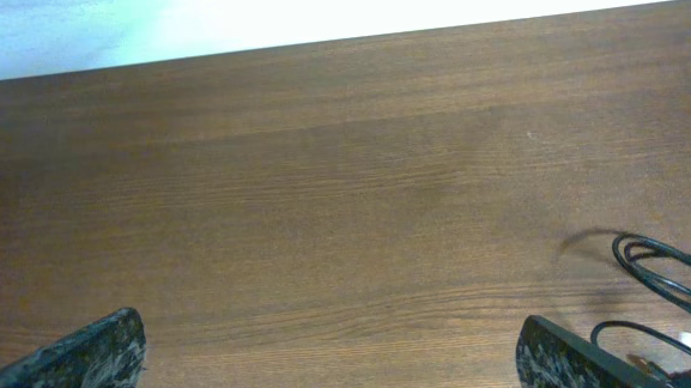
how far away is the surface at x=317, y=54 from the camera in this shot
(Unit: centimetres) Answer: Approximately 58.2 centimetres.
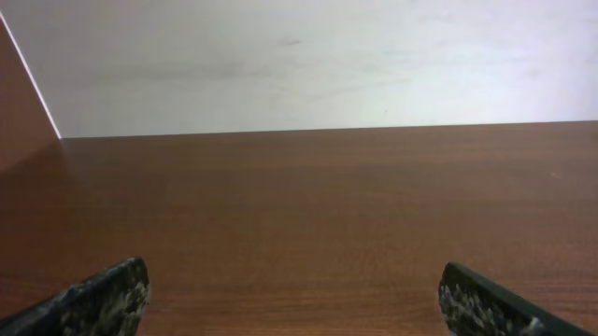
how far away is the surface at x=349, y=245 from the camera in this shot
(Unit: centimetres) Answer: Approximately 34.1 centimetres.
